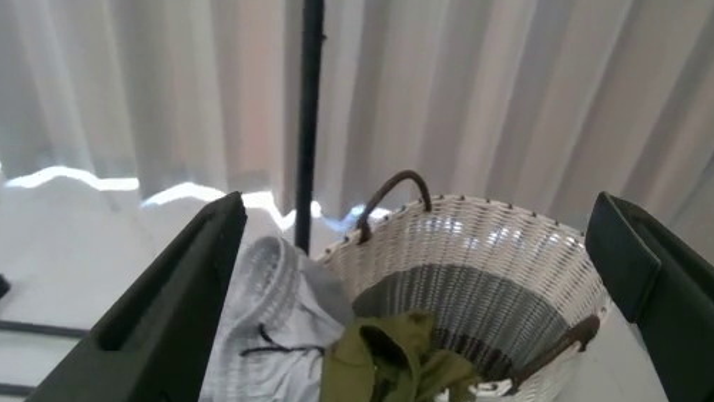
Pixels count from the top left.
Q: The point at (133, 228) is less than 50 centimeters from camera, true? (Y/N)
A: N.
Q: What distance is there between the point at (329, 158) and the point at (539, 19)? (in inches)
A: About 25.4 inches apart.
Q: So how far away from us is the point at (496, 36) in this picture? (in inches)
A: Looks like 44.3 inches.
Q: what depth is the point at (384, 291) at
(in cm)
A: Approximately 77.8 centimeters.
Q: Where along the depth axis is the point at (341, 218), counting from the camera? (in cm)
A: Depth: 141.1 centimeters.
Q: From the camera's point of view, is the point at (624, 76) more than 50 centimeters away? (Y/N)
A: Y.
